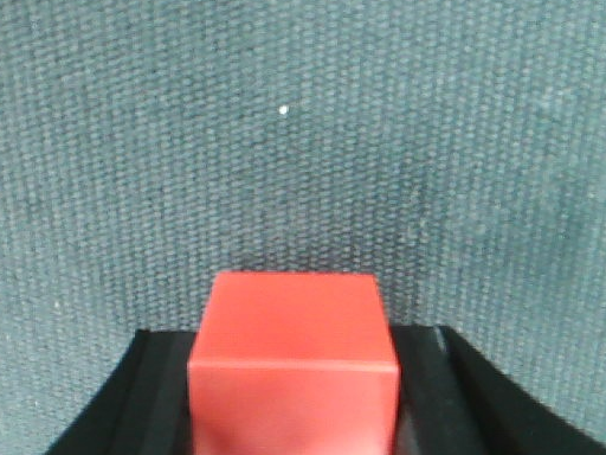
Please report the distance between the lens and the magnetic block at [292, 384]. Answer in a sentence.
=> I'd say 91mm.
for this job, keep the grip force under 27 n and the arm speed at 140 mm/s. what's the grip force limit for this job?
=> the grip force has to stay under 27 n.
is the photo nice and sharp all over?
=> no, it's a bit soft, and the parts near the bottom edge look blurry.
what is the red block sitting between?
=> the red block is between two black gripper fingers.
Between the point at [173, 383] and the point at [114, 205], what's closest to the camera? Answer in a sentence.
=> The point at [173, 383] sits closer.
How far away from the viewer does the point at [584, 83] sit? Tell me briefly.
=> Depth: 109mm.
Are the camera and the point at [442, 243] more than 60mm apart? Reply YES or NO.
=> YES.
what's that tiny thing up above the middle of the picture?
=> a small white speck
